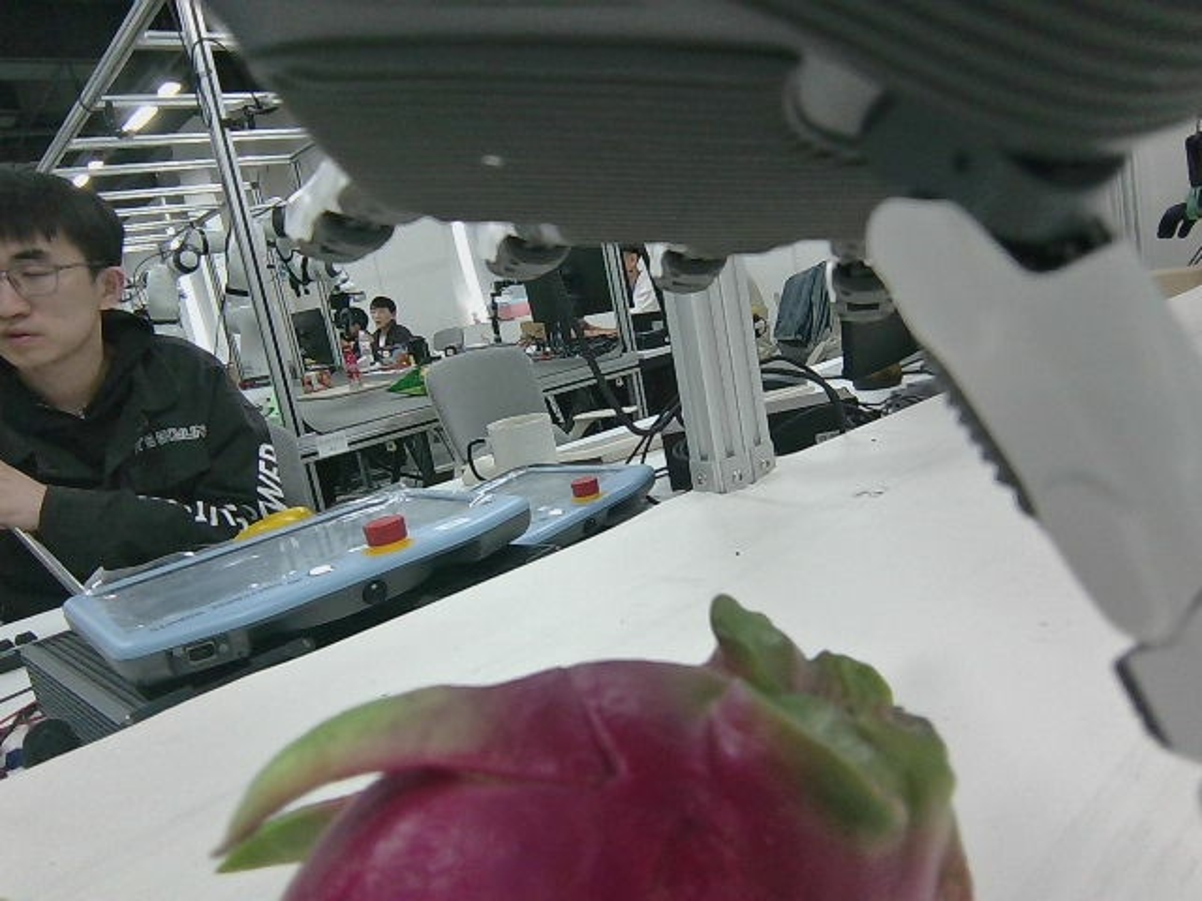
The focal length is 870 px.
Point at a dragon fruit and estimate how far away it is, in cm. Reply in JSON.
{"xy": [757, 774], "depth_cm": 12.6}
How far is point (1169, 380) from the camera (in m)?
0.074
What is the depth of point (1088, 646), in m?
0.335
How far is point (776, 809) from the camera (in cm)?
12.3
